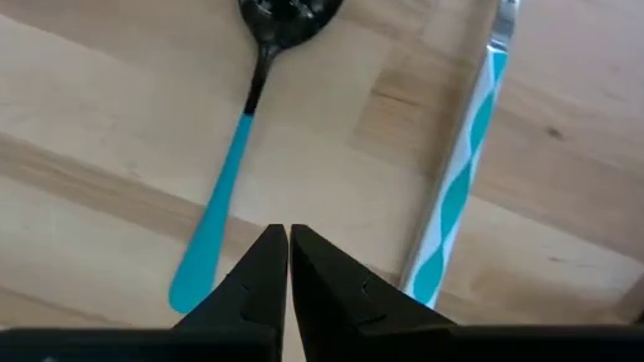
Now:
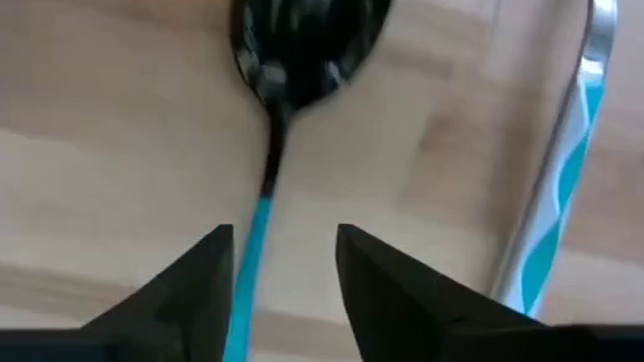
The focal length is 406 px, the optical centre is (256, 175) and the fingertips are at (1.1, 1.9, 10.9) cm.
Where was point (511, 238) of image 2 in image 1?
[437, 179]
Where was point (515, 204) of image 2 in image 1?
[443, 151]
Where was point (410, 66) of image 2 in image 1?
[369, 27]
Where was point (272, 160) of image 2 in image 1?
[255, 89]
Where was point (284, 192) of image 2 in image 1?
[262, 116]
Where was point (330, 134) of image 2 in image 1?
[303, 74]
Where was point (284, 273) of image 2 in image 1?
[255, 185]
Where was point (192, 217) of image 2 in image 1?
[188, 126]
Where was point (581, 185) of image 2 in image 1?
[491, 143]
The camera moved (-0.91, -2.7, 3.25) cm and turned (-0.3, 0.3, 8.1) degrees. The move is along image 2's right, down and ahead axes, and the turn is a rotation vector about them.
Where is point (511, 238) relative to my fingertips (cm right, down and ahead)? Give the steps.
In image 1: (437, 179)
Lens distortion: small
Without the rotation = (437, 179) rotated by (0.3, -0.3, -8.1) degrees = (433, 152)
Shift in y = 152 - 238 = -86 px
Pixels from centre = 152 - 175 = -23 px
Depth = (focal length * move down - pixels from centre * move ahead) / shift = (406 * (-2.7) - (-23) * 3.25) / (-86) = (-1096.2 - (-74.75)) / (-86) = -1021.45 / (-86) = 11.9 cm
Right of the camera = (x - centre x) * depth / focal length = (511 - 256) * 11.9 / 406 = 7.5 cm
Down from the camera = (y - centre y) * depth / focal length = (238 - 175) * 11.9 / 406 = 1.8 cm
From the fingertips = (right, down, depth) - fingertips = (7.5, 1.8, 11.9) - (1.1, 1.9, 10.9) = (6.4, -0.1, 1.0) cm
Between the fingers? no
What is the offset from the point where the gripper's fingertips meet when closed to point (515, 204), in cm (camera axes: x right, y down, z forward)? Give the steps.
In image 1: (443, 151)
Lens distortion: small
Without the rotation = (443, 151) rotated by (0.3, -0.3, -8.1) degrees = (435, 123)
Shift in y = 123 - 204 = -81 px
Pixels from centre = 123 - 175 = -52 px
Depth = (focal length * move down - pixels from centre * move ahead) / shift = (406 * (-2.7) - (-52) * 3.25) / (-81) = (-1096.2 - (-169)) / (-81) = -927.2 / (-81) = 11.4 cm
Right of the camera = (x - centre x) * depth / focal length = (515 - 256) * 11.4 / 406 = 7.3 cm
Down from the camera = (y - centre y) * depth / focal length = (204 - 175) * 11.4 / 406 = 0.8 cm
From the fingertips = (right, down, depth) - fingertips = (7.3, 0.8, 11.4) - (1.1, 1.9, 10.9) = (6.2, -1.1, 0.5) cm
Between the fingers? no
